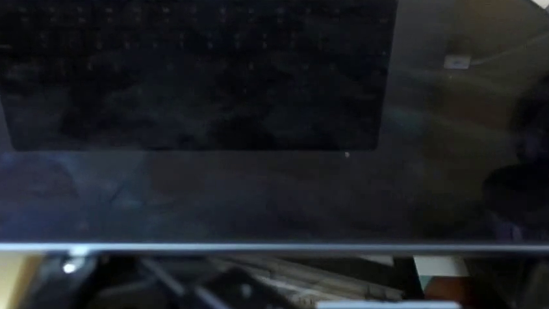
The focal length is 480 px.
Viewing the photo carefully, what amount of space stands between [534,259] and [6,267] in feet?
0.515

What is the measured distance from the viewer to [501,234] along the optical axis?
0.112 m

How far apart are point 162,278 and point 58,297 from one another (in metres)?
0.021

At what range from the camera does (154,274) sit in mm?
106

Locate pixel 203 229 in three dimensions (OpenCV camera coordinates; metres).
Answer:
(-0.016, 0.017, 0.107)

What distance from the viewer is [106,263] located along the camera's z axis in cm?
10.9

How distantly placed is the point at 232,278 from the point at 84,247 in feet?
0.111

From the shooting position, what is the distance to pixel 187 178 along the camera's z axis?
0.394ft

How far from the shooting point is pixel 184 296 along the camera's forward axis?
3.73 inches

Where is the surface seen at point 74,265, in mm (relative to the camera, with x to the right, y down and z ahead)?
(-44, 24, 102)

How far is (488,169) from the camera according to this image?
130 millimetres

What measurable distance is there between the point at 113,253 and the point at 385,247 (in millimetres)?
60

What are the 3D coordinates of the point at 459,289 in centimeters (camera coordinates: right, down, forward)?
(14.2, 10.4, 38.3)

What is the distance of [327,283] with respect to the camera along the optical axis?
27.5 cm

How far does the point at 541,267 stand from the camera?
4.16 inches

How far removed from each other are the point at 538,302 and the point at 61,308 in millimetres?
90

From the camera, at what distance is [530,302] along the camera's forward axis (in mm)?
93
